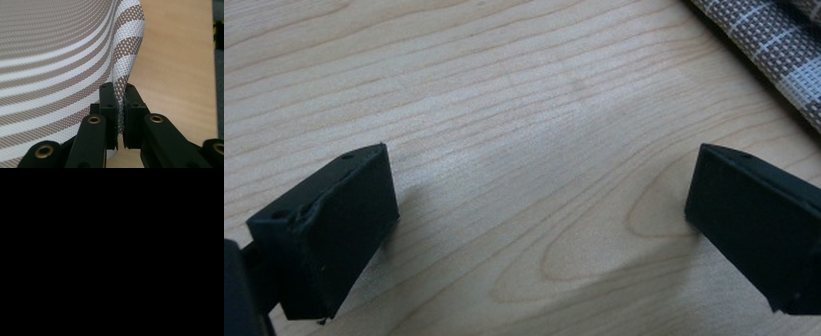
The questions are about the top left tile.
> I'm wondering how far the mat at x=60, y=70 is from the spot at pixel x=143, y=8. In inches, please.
Approx. 7.6 inches
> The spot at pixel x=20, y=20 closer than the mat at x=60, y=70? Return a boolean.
False
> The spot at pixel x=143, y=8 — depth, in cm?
Approx. 28.0 centimeters
